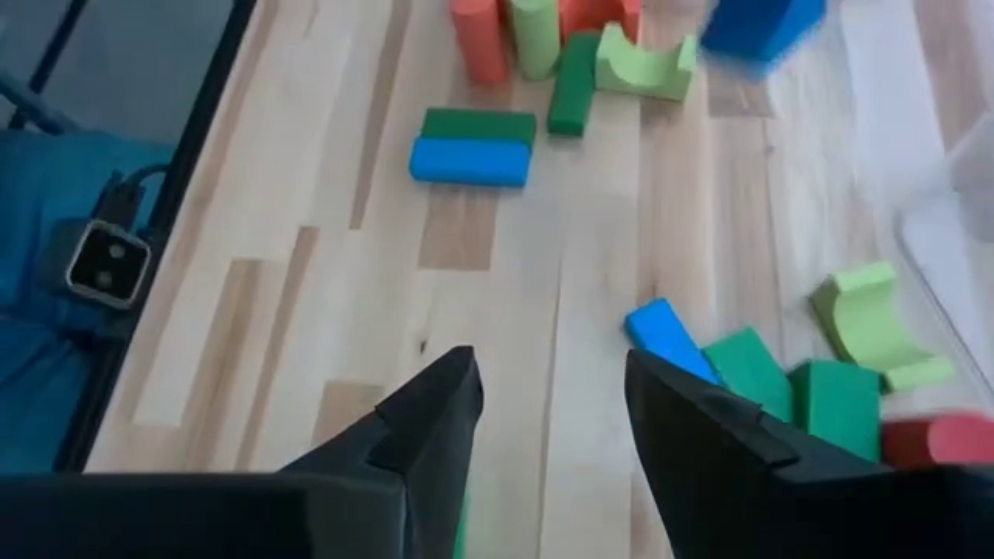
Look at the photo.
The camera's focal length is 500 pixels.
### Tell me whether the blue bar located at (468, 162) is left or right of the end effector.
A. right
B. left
B. left

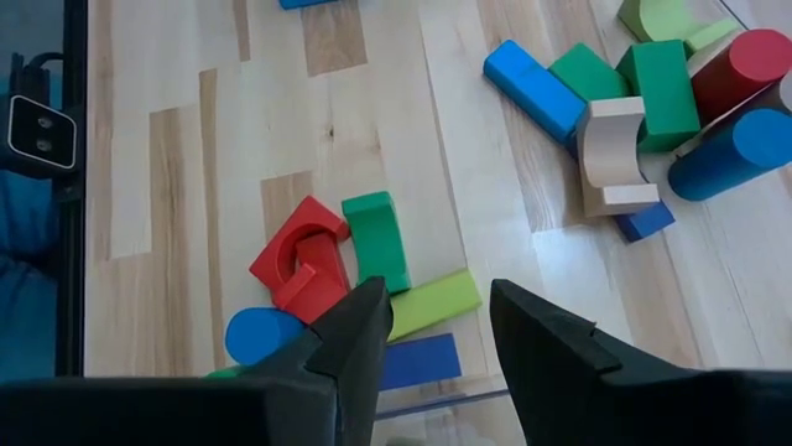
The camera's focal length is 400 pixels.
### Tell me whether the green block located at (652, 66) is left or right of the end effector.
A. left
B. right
B. right

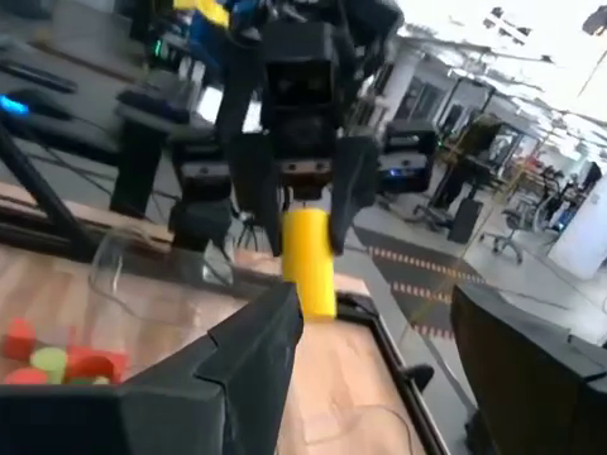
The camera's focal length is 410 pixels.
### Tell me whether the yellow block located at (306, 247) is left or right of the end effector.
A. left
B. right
A. left

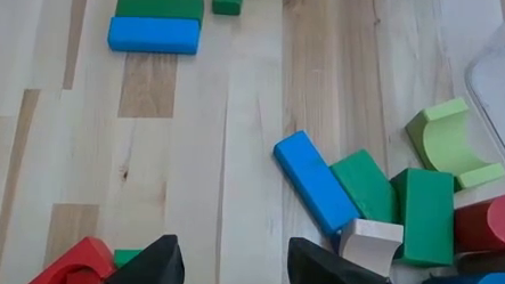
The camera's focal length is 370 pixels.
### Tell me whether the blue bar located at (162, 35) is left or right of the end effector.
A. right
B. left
B. left

